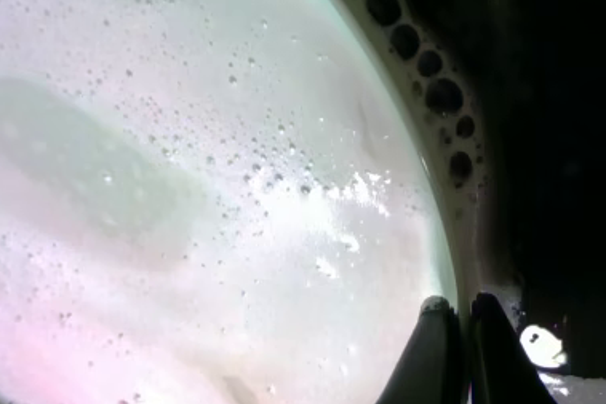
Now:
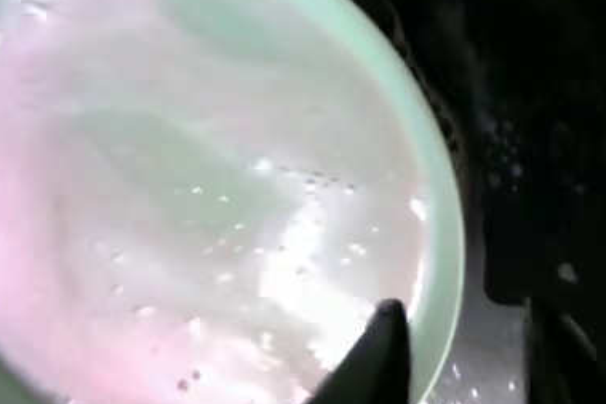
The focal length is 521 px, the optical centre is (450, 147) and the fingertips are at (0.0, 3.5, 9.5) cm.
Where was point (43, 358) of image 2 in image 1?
out of view
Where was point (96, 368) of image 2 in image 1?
[37, 375]
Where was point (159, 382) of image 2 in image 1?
[100, 399]
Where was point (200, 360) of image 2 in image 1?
[137, 381]
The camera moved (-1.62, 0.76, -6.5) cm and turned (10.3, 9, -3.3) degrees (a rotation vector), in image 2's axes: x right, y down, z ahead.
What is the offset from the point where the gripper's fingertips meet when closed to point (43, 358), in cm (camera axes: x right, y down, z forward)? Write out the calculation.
Same point in image 1: out of view, so can't triangulate
Depth: about 17.6 cm
Right of the camera: about -14.0 cm
Down from the camera: about 7.2 cm
From the fingertips = (right, down, depth) - fingertips = (-14.0, 7.2, 17.6) - (0.0, 3.5, 9.5) = (-14.0, 3.7, 8.1) cm
Between the fingers? no
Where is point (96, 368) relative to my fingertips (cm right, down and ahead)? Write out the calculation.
Same point in image 1: (37, 375)
Lens distortion: small
Without the rotation = (37, 375) rotated by (-10.3, -9, 3.3) degrees = (-198, 516)
Disparity in x = -198 - 96 = -294 px
Pixels from centre = -198 - 450 = -648 px
Depth = (focal length * move right - pixels from centre * move ahead) / disparity = (521 * (-1.62) - (-648) * (-6.5)) / (-294) = (-844.02 - 4212) / (-294) = -5056.02 / (-294) = 17.2 cm
Right of the camera: about -11.9 cm
Down from the camera: about 7.4 cm
From the fingertips = (right, down, depth) - fingertips = (-11.9, 7.4, 17.2) - (0.0, 3.5, 9.5) = (-11.9, 3.9, 7.7) cm
Between the fingers? no
